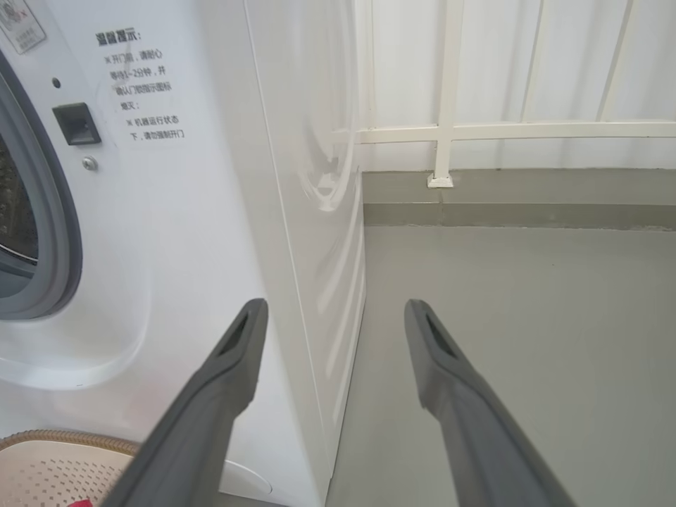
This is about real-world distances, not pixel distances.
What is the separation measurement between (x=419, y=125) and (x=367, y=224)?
0.328m

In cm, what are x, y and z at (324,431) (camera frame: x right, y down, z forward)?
(-1.5, 20.4, 37.9)

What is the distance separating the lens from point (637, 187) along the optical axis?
980mm

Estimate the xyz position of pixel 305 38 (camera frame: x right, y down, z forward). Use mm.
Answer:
(-25, -165, 276)

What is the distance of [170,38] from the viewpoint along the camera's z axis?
0.145 meters

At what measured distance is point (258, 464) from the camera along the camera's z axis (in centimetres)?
33.7

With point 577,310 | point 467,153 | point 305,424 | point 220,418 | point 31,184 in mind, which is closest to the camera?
point 220,418

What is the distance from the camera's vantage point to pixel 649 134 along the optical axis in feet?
3.137

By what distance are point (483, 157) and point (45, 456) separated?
4.126ft

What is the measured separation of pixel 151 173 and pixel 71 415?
0.346 m

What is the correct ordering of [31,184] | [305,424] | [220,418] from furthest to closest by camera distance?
[305,424]
[31,184]
[220,418]

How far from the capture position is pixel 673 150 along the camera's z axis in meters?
1.022

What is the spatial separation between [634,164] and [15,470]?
61.74 inches

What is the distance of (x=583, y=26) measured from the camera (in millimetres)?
889

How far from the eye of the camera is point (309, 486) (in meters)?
0.349

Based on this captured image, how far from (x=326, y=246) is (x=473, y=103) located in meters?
0.879

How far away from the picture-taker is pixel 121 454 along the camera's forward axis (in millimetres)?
345

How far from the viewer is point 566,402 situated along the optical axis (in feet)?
1.719

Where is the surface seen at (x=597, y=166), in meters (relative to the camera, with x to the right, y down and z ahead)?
(0.802, -0.268, 1.097)

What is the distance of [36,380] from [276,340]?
301mm

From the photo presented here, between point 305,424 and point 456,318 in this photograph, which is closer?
point 305,424

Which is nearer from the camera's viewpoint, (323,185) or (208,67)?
(208,67)

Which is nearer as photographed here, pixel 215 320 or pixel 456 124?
pixel 215 320
